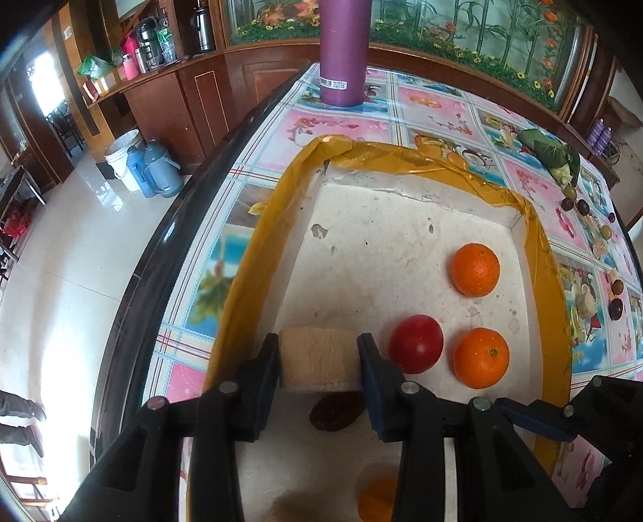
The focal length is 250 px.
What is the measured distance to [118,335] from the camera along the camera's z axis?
0.133 m

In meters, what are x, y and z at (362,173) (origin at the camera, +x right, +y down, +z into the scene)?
(0.032, -0.074, 0.163)

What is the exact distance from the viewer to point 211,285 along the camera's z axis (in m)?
0.151

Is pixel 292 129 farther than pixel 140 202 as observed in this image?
No

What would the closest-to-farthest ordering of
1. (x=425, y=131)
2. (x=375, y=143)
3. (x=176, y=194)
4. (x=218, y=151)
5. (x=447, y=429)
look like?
(x=447, y=429) → (x=375, y=143) → (x=218, y=151) → (x=425, y=131) → (x=176, y=194)

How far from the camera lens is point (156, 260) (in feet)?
0.522

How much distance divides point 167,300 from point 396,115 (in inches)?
13.06

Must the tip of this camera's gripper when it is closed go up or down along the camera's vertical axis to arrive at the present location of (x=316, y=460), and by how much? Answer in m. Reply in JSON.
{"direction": "down", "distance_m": 0.062}

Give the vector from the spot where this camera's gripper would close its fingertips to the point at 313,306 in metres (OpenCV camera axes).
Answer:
(-0.002, -0.017, 0.013)

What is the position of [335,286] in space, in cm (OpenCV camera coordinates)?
(1.1, 0.6, 14.9)

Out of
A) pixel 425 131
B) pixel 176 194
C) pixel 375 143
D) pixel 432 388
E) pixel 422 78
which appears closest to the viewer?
pixel 432 388

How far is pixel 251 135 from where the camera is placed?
0.222 metres

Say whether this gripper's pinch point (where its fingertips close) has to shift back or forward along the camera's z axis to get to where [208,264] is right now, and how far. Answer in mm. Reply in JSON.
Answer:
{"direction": "forward", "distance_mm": 27}

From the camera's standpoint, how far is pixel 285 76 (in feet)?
2.893

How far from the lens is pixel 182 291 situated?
14.8 cm

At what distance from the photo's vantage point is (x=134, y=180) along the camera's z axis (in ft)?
3.932

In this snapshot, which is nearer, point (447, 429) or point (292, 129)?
point (447, 429)

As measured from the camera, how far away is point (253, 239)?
0.110 metres

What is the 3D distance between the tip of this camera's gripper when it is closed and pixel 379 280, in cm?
5.5

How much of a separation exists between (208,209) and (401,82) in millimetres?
392

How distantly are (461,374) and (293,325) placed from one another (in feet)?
0.326

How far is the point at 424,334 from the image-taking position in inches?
4.41

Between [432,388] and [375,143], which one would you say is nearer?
[432,388]

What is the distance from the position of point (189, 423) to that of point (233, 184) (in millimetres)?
180

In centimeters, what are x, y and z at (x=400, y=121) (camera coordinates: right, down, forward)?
(10.5, -19.7, 25.7)

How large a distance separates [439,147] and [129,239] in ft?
5.046

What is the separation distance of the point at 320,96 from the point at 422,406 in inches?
14.25
